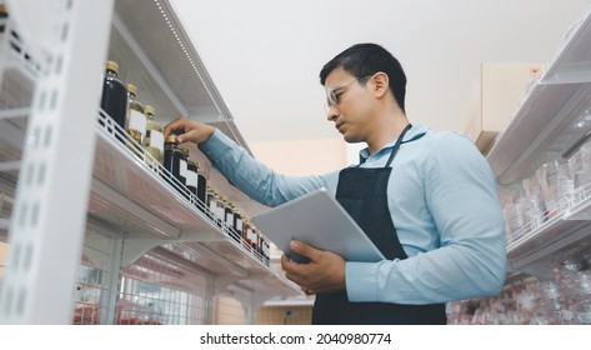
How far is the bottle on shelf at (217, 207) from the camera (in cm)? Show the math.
Opposite edges: (211, 189), (220, 224)
Real span ≈ 12.8 cm
Span in pixels = sqrt((220 - 211)^2 + (224 - 189)^2) = 36 px
Focal length ≈ 500 px
Distance from the camera = focal length * real span / span in pixels = 500 * 12.8 / 36 = 177.8 cm
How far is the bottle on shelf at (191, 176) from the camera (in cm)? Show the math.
Opposite edges: (188, 149), (190, 193)
Real span ≈ 13.0 cm
Span in pixels = sqrt((190 - 188)^2 + (193 - 149)^2) = 44 px
Distance from the camera = focal length * real span / span in pixels = 500 * 13.0 / 44 = 147.7 cm
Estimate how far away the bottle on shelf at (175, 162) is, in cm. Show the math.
Opposite edges: (175, 136), (175, 187)
Real span ≈ 14.0 cm
Span in pixels = 187 - 136 = 51 px
Distance from the camera = focal length * real span / span in pixels = 500 * 14.0 / 51 = 137.3 cm
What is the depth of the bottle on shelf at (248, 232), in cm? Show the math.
Opposite edges: (247, 220), (251, 248)
Real span ≈ 13.1 cm
Span in pixels = sqrt((251 - 247)^2 + (248 - 220)^2) = 28 px
Distance from the camera = focal length * real span / span in pixels = 500 * 13.1 / 28 = 233.9 cm
